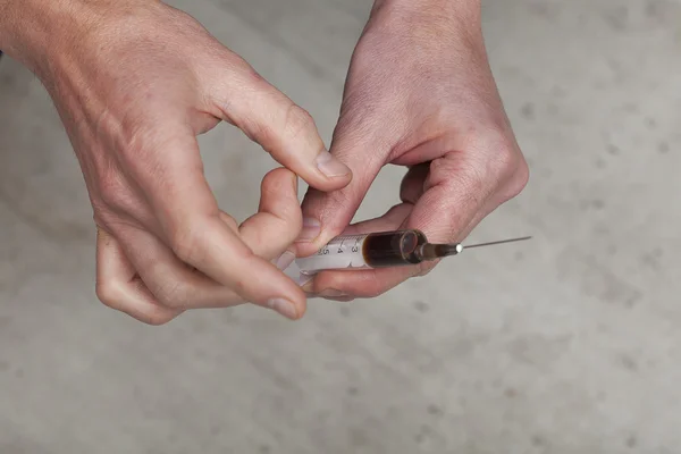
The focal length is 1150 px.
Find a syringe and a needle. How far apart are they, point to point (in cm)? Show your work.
Syringe: at (381, 251), depth ≈ 44.3 cm
Needle: at (498, 242), depth ≈ 42.7 cm
Offset across the image ≈ 4.3 cm
Depth offset = 44.3 − 42.7 = 1.6 cm
Total distance = √(offset across the image² + depth offset²) = √(4.3² + 1.6²) = 4.6 cm
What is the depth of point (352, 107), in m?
0.483
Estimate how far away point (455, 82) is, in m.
0.484
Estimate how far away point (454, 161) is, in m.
0.465
